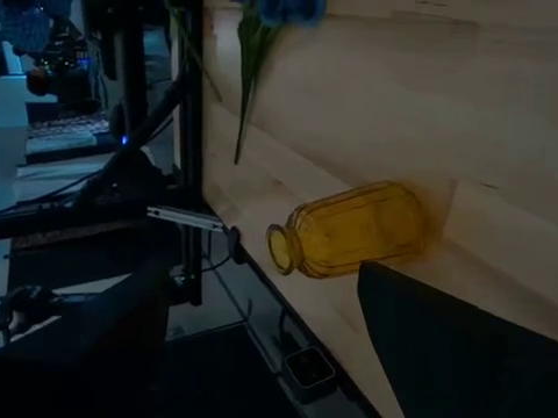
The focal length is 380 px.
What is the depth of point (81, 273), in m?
3.069
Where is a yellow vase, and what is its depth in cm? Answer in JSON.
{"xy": [351, 230], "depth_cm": 25.8}
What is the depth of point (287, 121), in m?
0.422
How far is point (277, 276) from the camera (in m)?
0.505
